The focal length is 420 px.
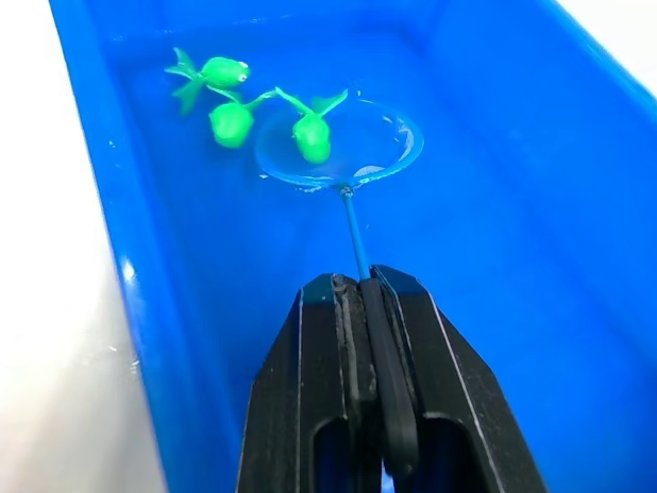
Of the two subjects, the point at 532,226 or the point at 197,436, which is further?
the point at 532,226

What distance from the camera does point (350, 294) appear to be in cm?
7.7

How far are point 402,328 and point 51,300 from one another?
14.9cm

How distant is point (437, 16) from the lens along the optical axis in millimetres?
225

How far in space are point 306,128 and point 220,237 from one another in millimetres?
57

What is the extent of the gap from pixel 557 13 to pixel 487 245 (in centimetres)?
10.4

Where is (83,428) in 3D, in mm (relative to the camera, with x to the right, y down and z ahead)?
(-82, 61, 139)

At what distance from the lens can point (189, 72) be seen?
19.4 centimetres

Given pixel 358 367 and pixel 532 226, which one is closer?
pixel 358 367

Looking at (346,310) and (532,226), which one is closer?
(346,310)

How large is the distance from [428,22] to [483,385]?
8.92 inches

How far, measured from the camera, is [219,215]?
17.5 centimetres

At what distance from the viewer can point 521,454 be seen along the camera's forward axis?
0.054 metres

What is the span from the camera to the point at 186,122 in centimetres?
19.4

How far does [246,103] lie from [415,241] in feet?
0.340

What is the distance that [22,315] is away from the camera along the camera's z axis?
0.154 m

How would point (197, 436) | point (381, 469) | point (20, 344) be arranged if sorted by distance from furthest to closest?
point (20, 344) → point (197, 436) → point (381, 469)

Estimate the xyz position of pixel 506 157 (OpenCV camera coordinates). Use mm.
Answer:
(91, -45, 212)

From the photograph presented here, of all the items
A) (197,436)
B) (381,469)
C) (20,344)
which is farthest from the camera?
(20,344)

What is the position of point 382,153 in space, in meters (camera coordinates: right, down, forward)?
(0.025, -0.044, 0.197)

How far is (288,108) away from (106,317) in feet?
0.396

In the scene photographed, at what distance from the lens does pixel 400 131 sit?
0.671 ft

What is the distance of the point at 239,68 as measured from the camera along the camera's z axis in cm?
19.4
